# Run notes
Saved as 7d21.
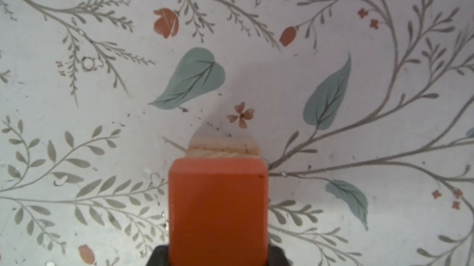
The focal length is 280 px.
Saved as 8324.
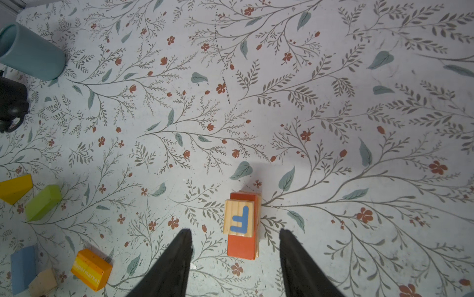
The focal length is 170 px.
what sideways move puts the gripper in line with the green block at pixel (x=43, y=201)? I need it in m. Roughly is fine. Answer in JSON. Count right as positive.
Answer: {"right_m": -0.33}
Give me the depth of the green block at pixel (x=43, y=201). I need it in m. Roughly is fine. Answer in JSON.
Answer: {"value_m": 0.29}
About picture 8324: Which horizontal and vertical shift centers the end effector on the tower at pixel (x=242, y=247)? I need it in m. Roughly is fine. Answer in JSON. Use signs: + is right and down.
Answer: {"right_m": 0.01, "down_m": 0.08}
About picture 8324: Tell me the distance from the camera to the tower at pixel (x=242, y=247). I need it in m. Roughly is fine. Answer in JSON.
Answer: {"value_m": 0.17}
